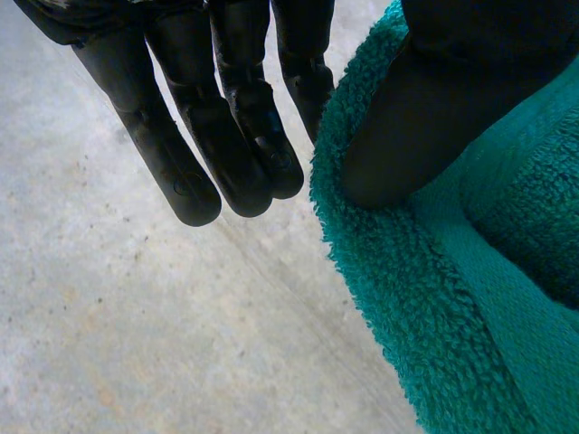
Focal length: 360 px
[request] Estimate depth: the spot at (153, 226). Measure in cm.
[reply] 73.7 cm
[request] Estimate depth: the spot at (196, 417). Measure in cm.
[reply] 60.0 cm
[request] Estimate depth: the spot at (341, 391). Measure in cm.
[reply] 63.3 cm
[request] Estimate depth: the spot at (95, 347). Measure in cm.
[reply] 63.3 cm
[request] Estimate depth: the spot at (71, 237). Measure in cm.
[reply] 71.6 cm
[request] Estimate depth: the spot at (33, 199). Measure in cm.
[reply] 74.3 cm
